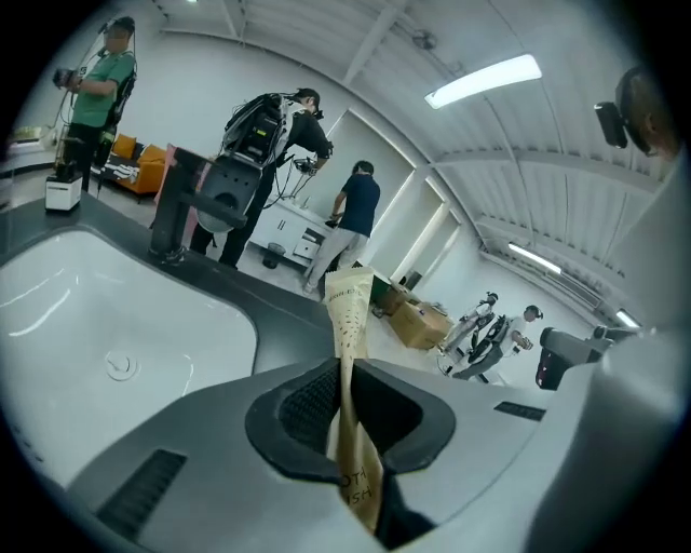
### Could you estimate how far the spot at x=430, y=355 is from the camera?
247.6 cm

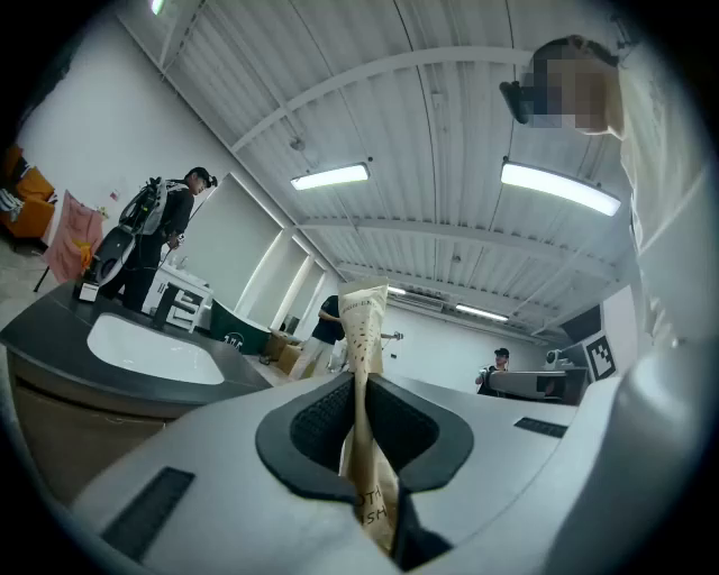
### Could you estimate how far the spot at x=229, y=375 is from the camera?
50.3 cm

